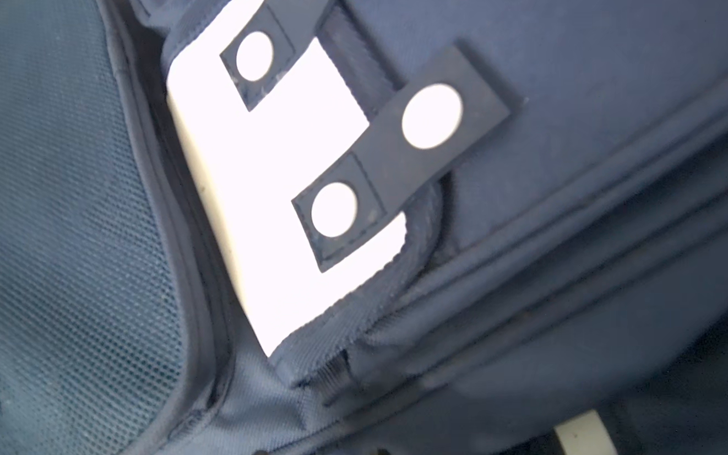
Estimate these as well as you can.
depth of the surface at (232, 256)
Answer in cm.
11.8cm or so.
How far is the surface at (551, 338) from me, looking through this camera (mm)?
Around 90mm.
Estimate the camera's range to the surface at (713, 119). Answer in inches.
Roughly 2.8in.
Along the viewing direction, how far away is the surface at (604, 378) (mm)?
I'd estimate 88mm.
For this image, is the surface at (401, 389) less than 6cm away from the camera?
Nope.
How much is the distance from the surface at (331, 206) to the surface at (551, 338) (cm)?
About 6.3cm, straight-line.
